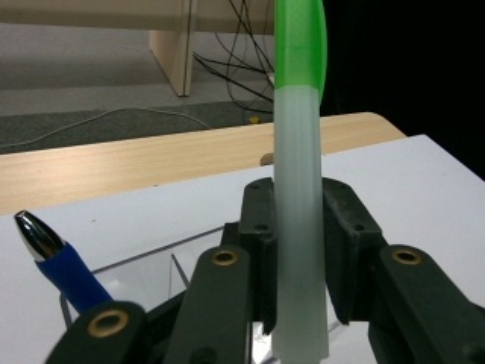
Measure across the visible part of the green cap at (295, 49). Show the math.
Real span ~ 1.5 cm
Endpoints: (276, 49), (325, 49)
Span in pixels = 325 - 276 = 49 px
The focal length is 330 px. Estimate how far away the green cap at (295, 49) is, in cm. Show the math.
Depth = focal length * real span / span in pixels = 330 * 1.5 / 49 = 10.1 cm
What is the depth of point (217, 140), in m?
0.407
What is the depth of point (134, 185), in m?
0.323
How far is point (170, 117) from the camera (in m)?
1.534
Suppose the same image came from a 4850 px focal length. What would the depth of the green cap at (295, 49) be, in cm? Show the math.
Depth = focal length * real span / span in pixels = 4850 * 1.5 / 49 = 148.5 cm
